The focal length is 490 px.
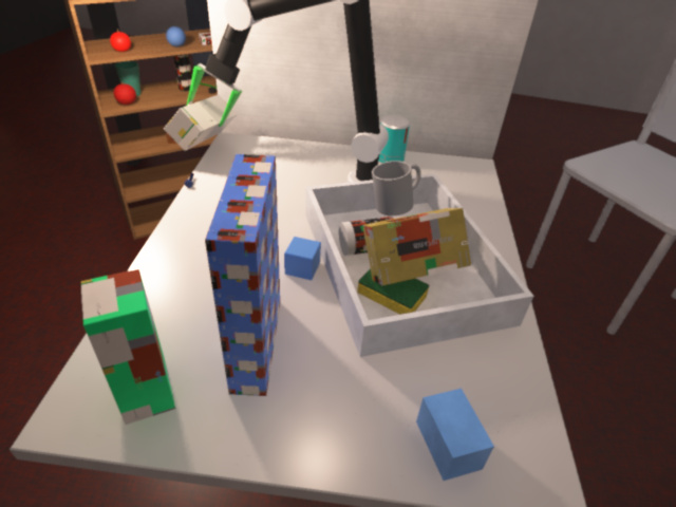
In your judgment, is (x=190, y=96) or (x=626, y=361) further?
(x=626, y=361)

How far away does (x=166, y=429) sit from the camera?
2.239ft

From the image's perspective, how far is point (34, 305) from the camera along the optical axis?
1647 millimetres

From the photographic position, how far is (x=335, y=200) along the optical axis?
3.506 ft

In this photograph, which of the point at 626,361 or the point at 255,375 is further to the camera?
the point at 626,361

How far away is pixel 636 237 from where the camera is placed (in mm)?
2134

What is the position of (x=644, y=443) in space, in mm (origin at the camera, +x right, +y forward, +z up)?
(866, 1379, -535)

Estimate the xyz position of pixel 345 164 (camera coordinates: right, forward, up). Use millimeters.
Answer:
(21, 1269, 232)

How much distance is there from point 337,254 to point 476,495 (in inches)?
17.13

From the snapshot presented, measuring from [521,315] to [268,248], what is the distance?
464 mm

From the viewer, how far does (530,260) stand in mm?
1913

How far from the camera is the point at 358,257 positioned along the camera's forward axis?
98.3 centimetres

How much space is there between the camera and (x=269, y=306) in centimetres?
71.4

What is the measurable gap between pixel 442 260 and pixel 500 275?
0.417ft

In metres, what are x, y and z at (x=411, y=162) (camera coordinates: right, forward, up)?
(0.195, 1.296, 0.242)

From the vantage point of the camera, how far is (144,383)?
2.126 ft

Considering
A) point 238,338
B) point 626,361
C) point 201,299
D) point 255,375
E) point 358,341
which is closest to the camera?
point 238,338

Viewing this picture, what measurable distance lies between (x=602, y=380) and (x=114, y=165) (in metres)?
1.778

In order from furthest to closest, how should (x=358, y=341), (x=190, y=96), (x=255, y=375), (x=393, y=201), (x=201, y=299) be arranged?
(x=190, y=96) > (x=393, y=201) > (x=201, y=299) > (x=358, y=341) > (x=255, y=375)

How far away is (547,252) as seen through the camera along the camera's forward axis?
79.33 inches

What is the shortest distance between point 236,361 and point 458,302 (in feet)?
1.412

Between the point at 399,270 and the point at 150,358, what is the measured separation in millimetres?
416

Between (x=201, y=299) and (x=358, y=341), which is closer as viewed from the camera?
(x=358, y=341)
